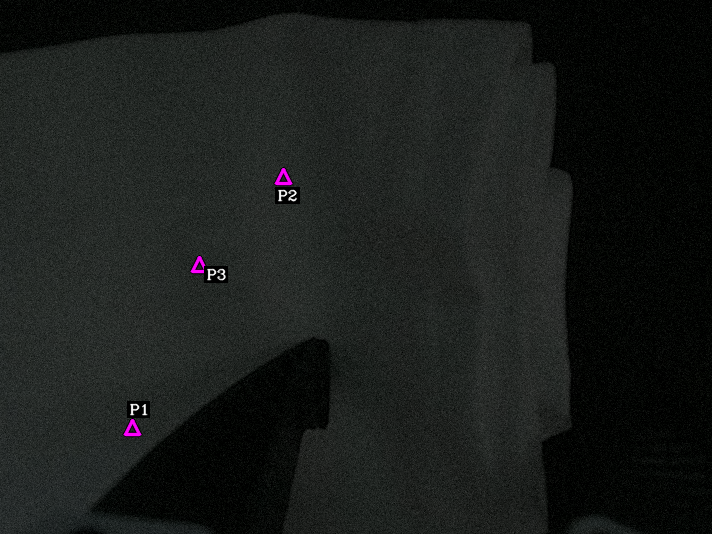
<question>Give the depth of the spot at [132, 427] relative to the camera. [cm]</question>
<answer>Around 14.8 cm</answer>
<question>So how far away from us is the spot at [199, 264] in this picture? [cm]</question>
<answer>Around 15.6 cm</answer>
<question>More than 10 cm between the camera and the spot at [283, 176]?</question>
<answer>Yes</answer>
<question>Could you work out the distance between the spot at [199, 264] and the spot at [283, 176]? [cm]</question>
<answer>Around 3.3 cm</answer>
